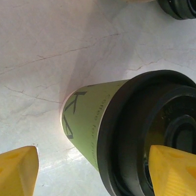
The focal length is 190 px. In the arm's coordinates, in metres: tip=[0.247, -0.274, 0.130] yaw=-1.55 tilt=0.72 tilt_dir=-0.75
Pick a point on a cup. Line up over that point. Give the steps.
Cup: at (89, 122)
Going straight down, the gripper lands at: (33, 123)
Error right in the picture ≈ 0.013 m
Error up in the picture ≈ 0.011 m
Picture right, in the arm's axes = (cos(yaw), sin(yaw)) = (cos(-1.55), sin(-1.55)) = (0.021, -1.000)
Picture up, in the arm's axes = (-sin(yaw), cos(yaw)) = (1.000, 0.021)
Move = error right × picture right + error up × picture up = 0.013 × (0.021, -1.000) + 0.011 × (1.000, 0.021) = (0.011, -0.013) m
New position = tip + move = (0.247, -0.274) + (0.011, -0.013) = (0.258, -0.287) m
Distance to move = √(0.011² + (-0.013)²) = 0.017 m
Lined up already (within 0.02 m)? 0.017 < 0.02, so yes
